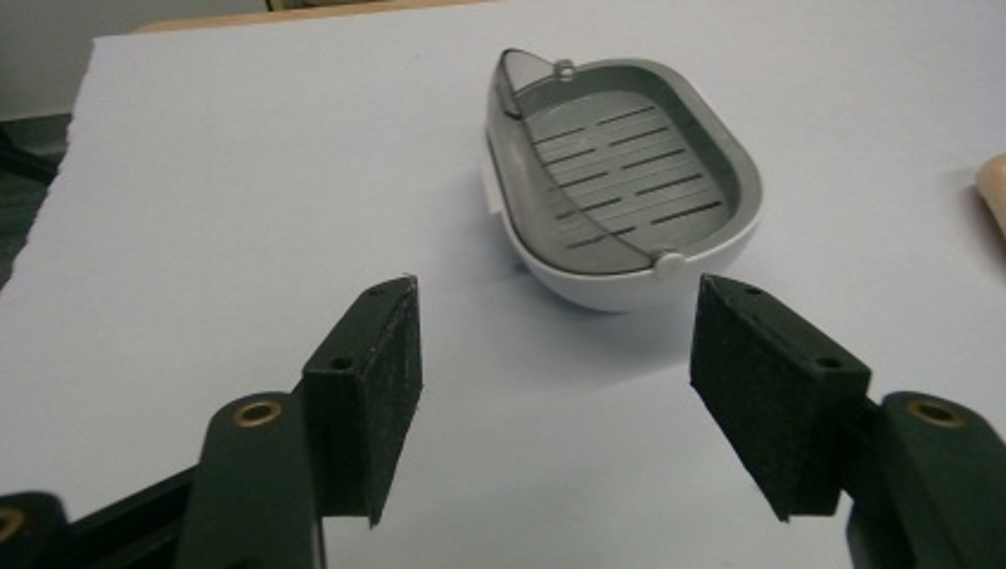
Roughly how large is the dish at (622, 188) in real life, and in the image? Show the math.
Actual size ≈ 10.0 cm
Edge pixels: (485, 173), (761, 198)
Size in pixels = √((761 − 485)² + (198 − 173)²) = 277 px
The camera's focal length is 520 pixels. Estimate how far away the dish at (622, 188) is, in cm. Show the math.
Distance = focal length × actual size ÷ size in pixels = 520 × 10.0 ÷ 277 = 18.8 cm
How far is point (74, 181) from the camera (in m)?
0.25
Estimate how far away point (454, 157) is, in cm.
26.5
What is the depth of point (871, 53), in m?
0.36
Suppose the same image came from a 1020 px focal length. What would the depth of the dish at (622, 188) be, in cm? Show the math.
Distance = focal length × actual size ÷ size in pixels = 1020 × 10.0 ÷ 277 = 36.8 cm
